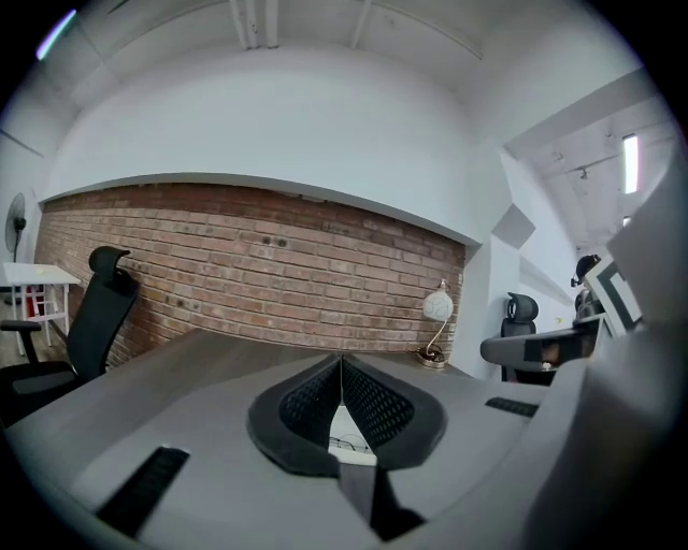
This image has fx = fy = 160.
### which is deeper the point at 200,285 or the point at 441,226
1. the point at 200,285
2. the point at 441,226
2

### Depth reading at the point at 251,263?
1. 185 mm
2. 349 mm
3. 658 mm
4. 98 mm
3

### please estimate depth for the point at 423,242
1. 838 mm
2. 1208 mm
1

